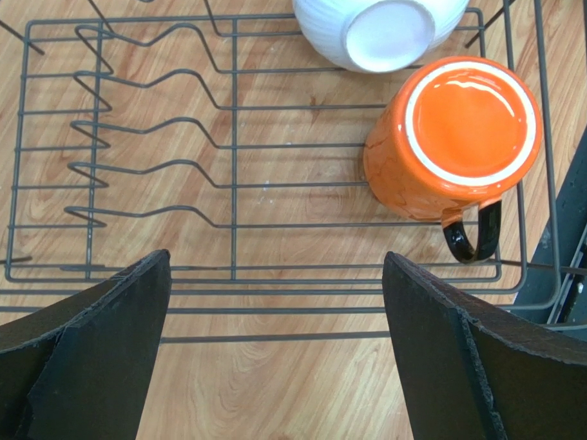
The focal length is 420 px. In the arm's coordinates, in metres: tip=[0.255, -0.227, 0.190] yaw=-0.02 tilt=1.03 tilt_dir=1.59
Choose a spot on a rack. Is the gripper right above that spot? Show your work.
Rack: at (233, 122)
Where the gripper would land: (293, 271)
Gap right in the picture ≈ -0.048 m
Gap up in the picture ≈ 0.120 m
Picture right, in the arm's axes = (cos(yaw), sin(yaw)) = (cos(-0.02), sin(-0.02)) = (1.000, -0.020)
Picture up, in the arm's axes = (-sin(yaw), cos(yaw)) = (0.020, 1.000)
Move = gap right × picture right + gap up × picture up = -0.048 × (1.000, -0.020) + 0.120 × (0.020, 1.000) = (-0.046, 0.121) m
Target = tip + move = (0.255, -0.227) + (-0.046, 0.121) = (0.209, -0.106) m
Length of the move = √((-0.046)² + 0.121²) = 0.129 m
Lined up (within 0.02 m)? 0.129 ≥ 0.02, so no
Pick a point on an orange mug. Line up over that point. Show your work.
Orange mug: at (450, 140)
Where the gripper would land: (293, 271)
Gap right in the picture ≈ 0.089 m
Gap up in the picture ≈ 0.069 m
Picture right, in the arm's axes = (cos(yaw), sin(yaw)) = (cos(-0.02), sin(-0.02)) = (1.000, -0.020)
Picture up, in the arm's axes = (-sin(yaw), cos(yaw)) = (0.020, 1.000)
Move = gap right × picture right + gap up × picture up = 0.089 × (1.000, -0.020) + 0.069 × (0.020, 1.000) = (0.090, 0.067) m
Target = tip + move = (0.255, -0.227) + (0.090, 0.067) = (0.345, -0.160) m
Length of the move = √(0.090² + 0.067²) = 0.112 m
Lined up already (within 0.02 m)? 0.112 ≥ 0.02, so no
